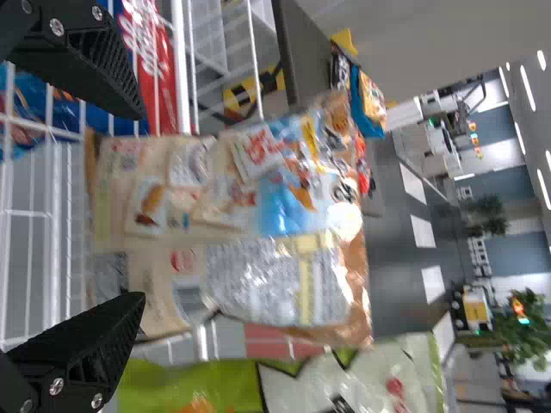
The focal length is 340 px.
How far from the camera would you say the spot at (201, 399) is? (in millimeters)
233mm from the camera.
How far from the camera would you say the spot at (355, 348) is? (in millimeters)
218mm from the camera.
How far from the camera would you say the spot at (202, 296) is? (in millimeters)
201mm from the camera.
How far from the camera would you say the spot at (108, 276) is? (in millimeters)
220mm from the camera.
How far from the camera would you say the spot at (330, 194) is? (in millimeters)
207mm from the camera.
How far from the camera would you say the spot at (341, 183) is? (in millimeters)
212mm from the camera.
